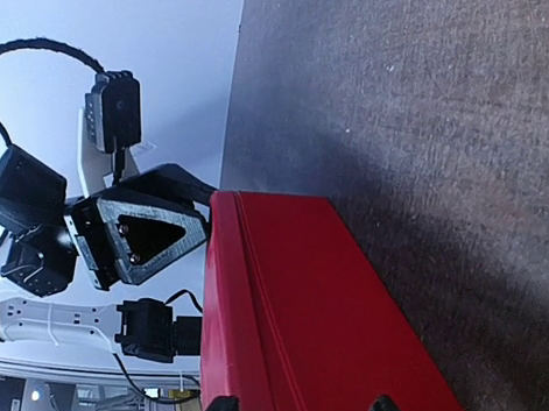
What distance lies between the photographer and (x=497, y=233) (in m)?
0.103

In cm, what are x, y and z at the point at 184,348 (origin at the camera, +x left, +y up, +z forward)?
(13.4, -21.1, 55.1)

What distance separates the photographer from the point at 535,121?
9.0 centimetres

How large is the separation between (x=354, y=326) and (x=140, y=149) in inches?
24.71

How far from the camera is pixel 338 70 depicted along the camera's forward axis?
0.225m

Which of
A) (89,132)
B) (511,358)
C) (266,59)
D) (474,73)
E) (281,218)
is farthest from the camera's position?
(266,59)

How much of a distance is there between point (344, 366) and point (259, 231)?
86 mm

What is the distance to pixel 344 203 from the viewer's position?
0.680 feet

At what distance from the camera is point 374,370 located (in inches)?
4.71

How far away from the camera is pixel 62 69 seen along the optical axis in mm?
614

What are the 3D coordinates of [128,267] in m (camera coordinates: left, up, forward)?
(0.099, -0.042, 0.254)

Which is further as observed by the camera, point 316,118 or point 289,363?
point 316,118

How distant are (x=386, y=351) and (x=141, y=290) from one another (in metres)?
0.719

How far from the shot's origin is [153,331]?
531 millimetres

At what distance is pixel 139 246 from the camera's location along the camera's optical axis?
25.1cm

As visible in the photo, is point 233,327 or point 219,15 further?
point 219,15

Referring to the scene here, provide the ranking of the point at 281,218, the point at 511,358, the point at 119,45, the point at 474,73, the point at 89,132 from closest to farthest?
1. the point at 511,358
2. the point at 474,73
3. the point at 281,218
4. the point at 89,132
5. the point at 119,45

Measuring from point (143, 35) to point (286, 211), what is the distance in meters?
0.578

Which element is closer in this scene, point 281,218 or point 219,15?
point 281,218

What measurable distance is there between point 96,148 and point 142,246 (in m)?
0.079

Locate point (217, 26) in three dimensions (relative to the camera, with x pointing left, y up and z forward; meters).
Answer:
(0.105, 0.321, 0.657)

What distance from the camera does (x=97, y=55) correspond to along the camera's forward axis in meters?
0.627

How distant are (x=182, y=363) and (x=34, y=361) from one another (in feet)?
1.118
